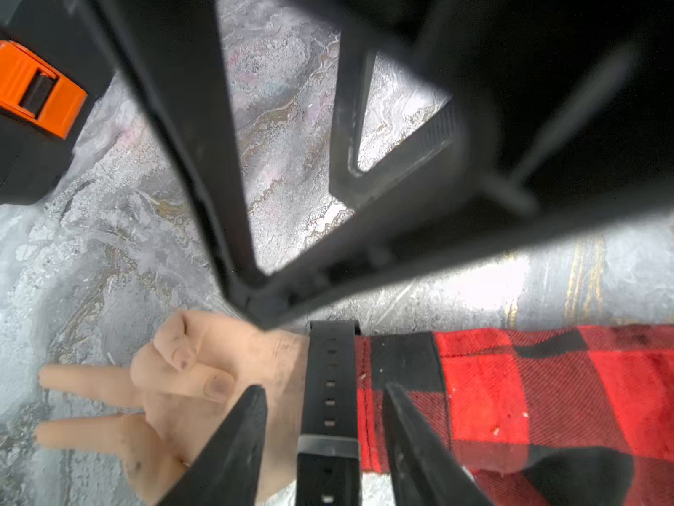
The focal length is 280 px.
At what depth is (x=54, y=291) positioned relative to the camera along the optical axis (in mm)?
194

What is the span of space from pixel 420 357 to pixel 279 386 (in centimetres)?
6.3

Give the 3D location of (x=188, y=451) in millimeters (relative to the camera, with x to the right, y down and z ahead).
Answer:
(-70, 87, 135)

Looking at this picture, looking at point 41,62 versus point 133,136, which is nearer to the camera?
point 41,62

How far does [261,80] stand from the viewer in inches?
8.00

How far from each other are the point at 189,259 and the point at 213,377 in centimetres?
9.2

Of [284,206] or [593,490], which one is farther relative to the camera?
[284,206]

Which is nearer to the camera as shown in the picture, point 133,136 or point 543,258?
point 543,258

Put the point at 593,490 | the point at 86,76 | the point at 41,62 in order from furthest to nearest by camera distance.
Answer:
the point at 86,76 → the point at 41,62 → the point at 593,490

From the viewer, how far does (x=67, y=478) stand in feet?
0.597

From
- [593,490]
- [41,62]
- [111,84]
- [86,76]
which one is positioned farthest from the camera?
[111,84]

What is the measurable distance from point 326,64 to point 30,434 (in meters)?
0.313

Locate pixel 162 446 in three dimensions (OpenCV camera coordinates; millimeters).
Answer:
(-82, 84, 133)

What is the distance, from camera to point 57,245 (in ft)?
0.647

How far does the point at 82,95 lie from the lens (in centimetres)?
18.9

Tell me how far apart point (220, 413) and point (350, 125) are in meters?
0.131

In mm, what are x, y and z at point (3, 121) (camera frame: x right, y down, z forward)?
(-196, -72, 154)

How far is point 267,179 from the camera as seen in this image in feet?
0.640

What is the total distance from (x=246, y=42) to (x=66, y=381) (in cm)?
24.0

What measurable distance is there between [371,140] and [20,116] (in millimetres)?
220

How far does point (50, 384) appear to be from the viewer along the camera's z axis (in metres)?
0.159

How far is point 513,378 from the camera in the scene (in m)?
0.118

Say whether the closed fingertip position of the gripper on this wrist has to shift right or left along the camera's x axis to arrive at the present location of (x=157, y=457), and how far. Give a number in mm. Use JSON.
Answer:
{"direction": "left", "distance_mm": 77}

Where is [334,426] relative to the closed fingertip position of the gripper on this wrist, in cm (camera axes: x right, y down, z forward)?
(0.3, 1.2, 0.6)

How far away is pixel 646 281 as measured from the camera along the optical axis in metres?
0.178

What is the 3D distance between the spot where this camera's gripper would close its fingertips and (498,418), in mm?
69

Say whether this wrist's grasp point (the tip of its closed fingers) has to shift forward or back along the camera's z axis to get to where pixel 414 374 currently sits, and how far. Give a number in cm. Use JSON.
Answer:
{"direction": "forward", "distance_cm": 2.2}
